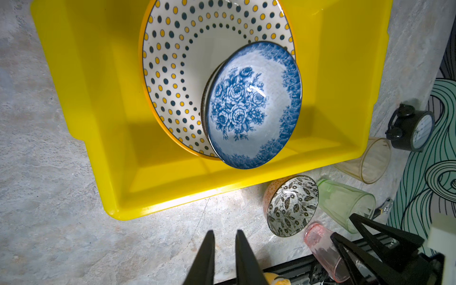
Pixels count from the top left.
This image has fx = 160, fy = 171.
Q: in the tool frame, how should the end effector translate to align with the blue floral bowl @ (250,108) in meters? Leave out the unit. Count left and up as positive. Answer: (-0.036, 0.037)
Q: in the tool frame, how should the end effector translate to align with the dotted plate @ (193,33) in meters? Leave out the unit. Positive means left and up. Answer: (0.034, 0.115)
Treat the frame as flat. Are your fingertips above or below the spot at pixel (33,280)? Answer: above
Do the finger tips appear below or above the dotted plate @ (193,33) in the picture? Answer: below
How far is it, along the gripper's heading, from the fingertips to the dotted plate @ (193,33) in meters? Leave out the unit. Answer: 0.165
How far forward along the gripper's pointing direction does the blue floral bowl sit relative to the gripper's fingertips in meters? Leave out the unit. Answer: 0.141
